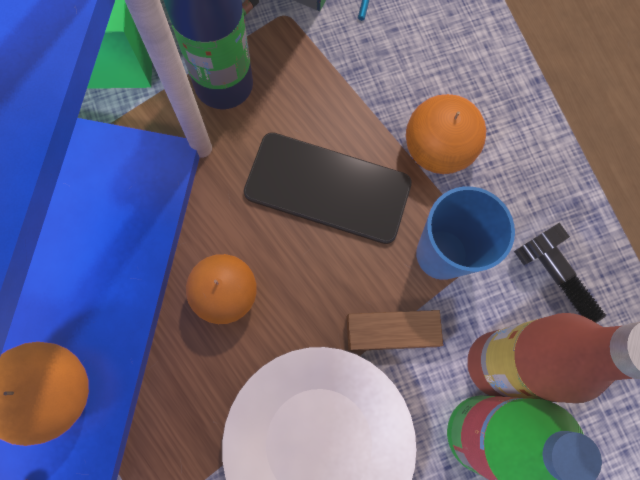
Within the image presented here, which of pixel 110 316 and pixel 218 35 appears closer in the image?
pixel 218 35

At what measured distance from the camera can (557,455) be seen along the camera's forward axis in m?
0.333

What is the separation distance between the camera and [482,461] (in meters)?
0.408

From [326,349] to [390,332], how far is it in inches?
2.30

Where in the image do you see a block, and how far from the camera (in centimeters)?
(394,330), 49.8 centimeters

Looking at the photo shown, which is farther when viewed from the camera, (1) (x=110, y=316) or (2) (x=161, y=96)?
(2) (x=161, y=96)

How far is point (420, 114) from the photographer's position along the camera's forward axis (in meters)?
0.511

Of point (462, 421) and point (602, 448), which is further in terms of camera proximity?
point (602, 448)

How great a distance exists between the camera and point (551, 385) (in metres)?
0.366

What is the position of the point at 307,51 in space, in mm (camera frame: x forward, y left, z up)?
(585, 13, 196)

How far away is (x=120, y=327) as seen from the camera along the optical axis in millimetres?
491

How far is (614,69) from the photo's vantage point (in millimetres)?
1394

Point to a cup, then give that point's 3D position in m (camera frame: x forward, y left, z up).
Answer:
[465,234], at (0.523, -0.135, 0.005)

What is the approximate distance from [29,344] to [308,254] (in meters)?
0.244

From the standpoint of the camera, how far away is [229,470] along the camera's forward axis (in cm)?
46.6

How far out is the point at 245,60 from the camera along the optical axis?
1.685 feet

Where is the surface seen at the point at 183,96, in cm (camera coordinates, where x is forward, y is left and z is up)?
(43.8, 10.6, 11.2)

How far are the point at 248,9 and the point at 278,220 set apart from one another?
0.229 metres

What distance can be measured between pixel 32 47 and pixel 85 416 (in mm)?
317
